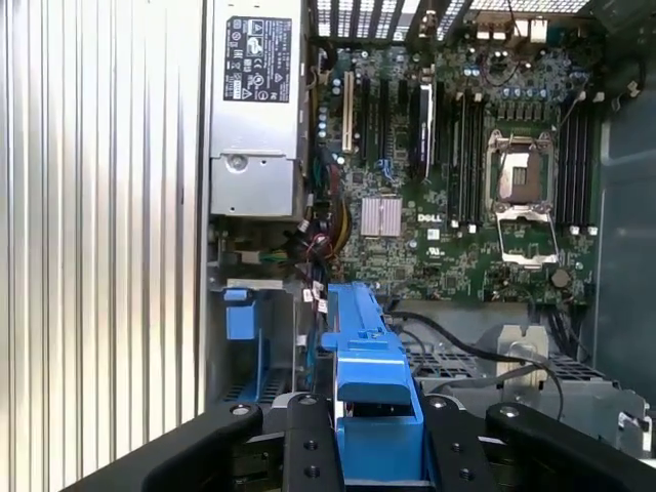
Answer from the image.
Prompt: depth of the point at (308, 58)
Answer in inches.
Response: About 14.9 inches

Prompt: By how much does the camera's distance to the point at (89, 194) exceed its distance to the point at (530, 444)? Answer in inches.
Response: About 15.5 inches

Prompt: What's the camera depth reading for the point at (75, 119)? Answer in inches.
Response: About 19.0 inches

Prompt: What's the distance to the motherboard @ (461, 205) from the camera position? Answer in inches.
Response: About 18.1 inches

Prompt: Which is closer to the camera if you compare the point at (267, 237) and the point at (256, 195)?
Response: The point at (256, 195)

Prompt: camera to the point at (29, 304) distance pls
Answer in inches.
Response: About 20.0 inches

